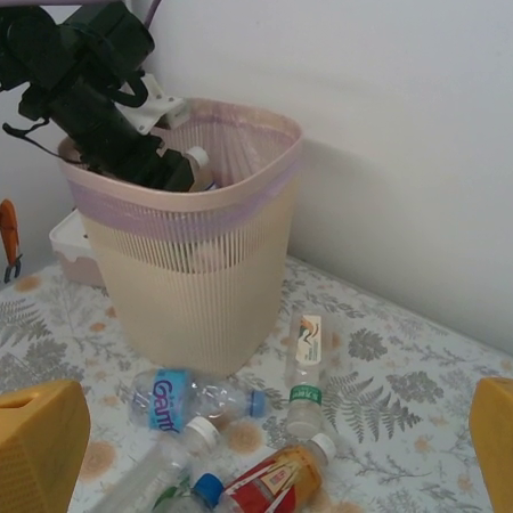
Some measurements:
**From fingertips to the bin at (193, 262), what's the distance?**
38.2 cm

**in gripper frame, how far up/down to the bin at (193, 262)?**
15.6 cm down

